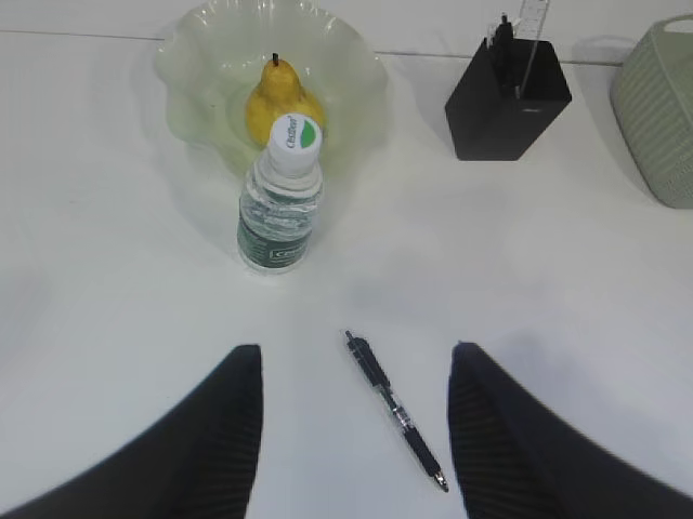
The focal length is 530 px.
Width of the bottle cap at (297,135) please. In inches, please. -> 1.2 in.
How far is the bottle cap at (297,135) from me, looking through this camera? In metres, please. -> 0.323 m.
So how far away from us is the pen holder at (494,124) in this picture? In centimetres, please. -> 51.7 cm.
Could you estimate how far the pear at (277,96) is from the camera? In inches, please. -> 18.3 in.
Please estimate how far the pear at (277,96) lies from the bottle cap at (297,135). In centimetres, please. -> 15.7 cm.
